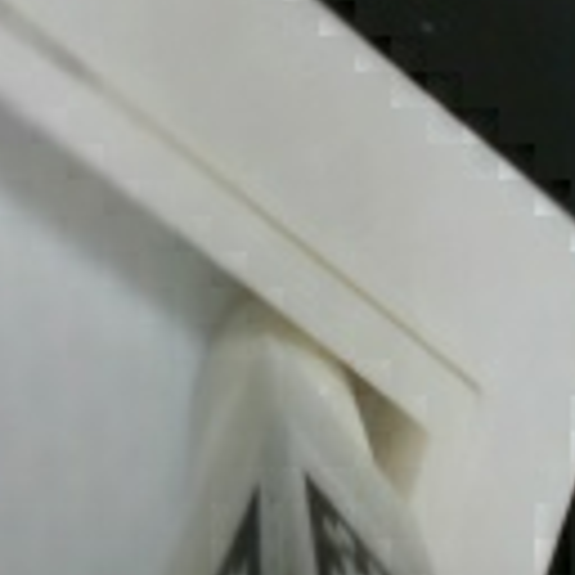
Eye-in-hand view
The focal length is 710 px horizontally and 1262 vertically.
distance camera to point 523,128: 14.4 cm
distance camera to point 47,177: 13.5 cm
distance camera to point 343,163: 11.3 cm
